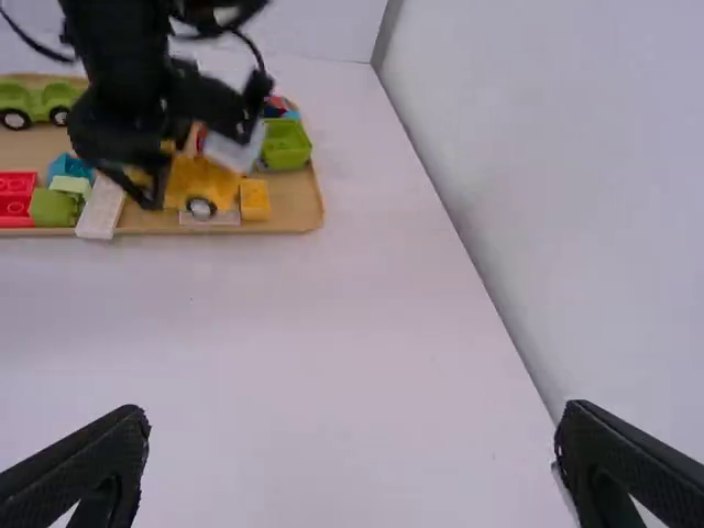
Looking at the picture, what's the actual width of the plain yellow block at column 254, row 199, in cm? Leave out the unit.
3.5
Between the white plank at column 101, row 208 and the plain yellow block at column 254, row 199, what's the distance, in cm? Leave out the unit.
15.7
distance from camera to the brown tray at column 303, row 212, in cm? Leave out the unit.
53.5
